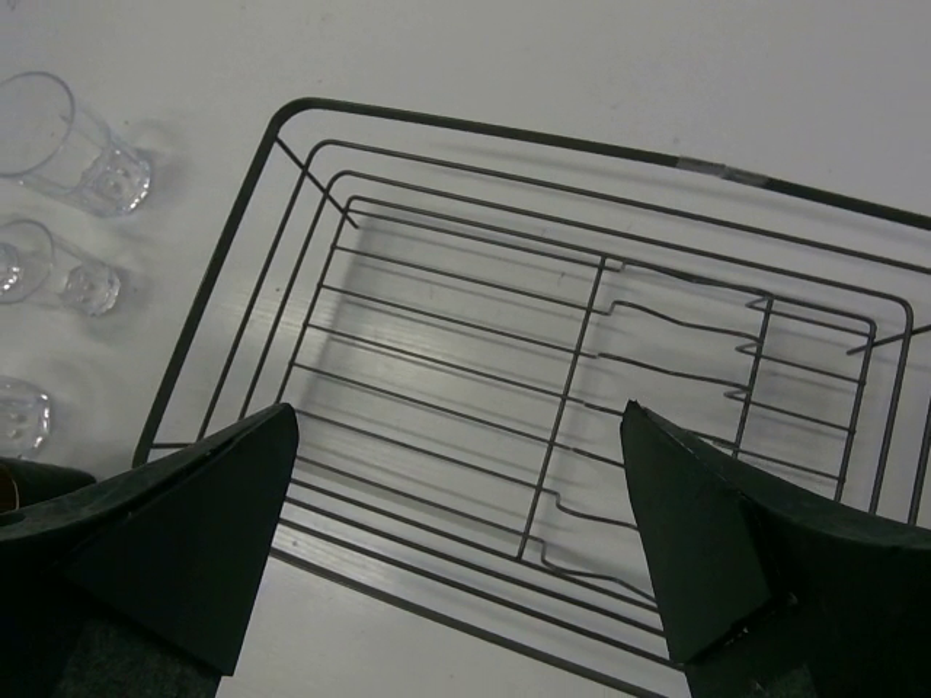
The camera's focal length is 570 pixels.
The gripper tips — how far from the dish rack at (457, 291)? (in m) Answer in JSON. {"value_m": 0.276}
